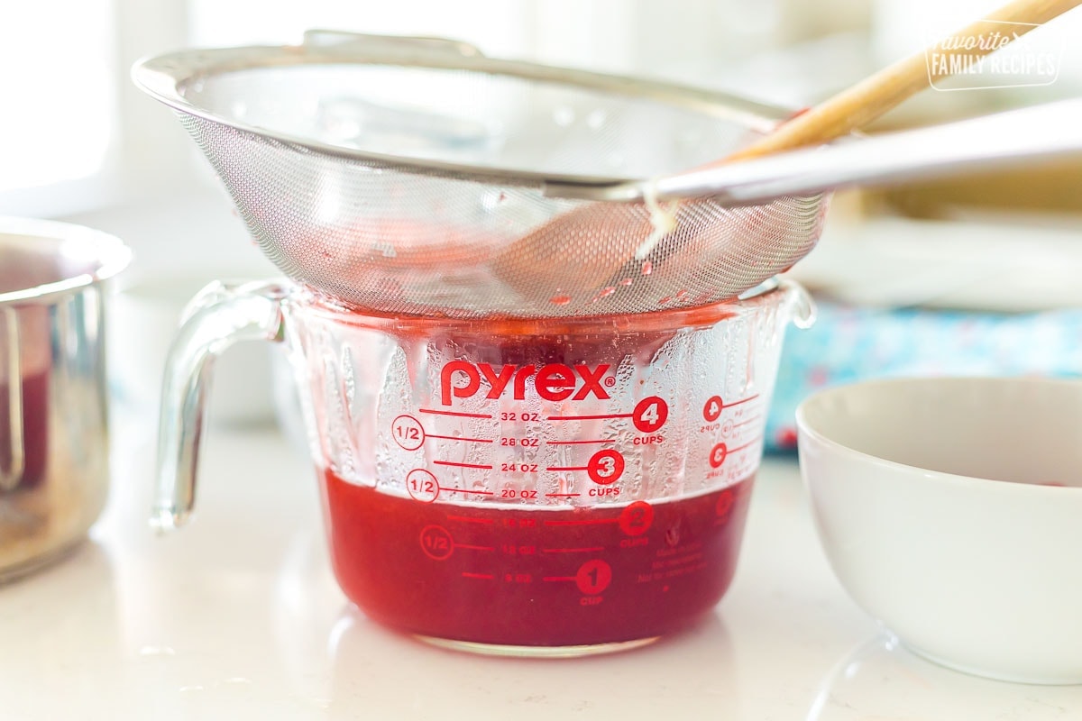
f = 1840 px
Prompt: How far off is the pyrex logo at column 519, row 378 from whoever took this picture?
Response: 51.1 cm

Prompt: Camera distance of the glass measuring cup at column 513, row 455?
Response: 51.6 cm

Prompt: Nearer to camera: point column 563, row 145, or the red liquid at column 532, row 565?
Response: the red liquid at column 532, row 565

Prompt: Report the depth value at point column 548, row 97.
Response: 74.2 cm

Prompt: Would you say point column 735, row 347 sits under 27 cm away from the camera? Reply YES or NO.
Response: NO

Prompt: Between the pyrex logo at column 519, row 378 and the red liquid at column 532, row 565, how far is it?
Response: 5.4 cm

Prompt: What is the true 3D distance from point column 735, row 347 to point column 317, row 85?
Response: 23.5 cm

